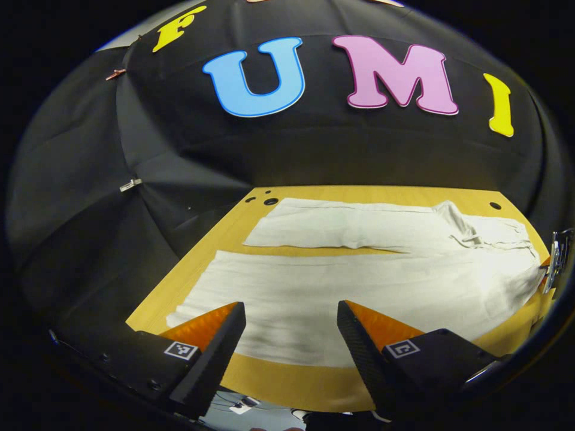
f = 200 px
**Would you say the point at [339, 276] or the black cloth wall at [326, 155] is farther from the camera?**
The black cloth wall at [326, 155]

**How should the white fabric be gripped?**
Pinch an edge gently.

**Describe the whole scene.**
A two-fingered gripper with orange inner faces and square markers reaches toward white fabric spread on a table. Behind it hangs a black cloth backdrop with large colorful letters. The view is rounded by a fisheye lens.

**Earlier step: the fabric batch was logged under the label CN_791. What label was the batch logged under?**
The batch was logged under the label CN_791.

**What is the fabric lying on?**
It is lying on a yellowish, wood-look tabletop.

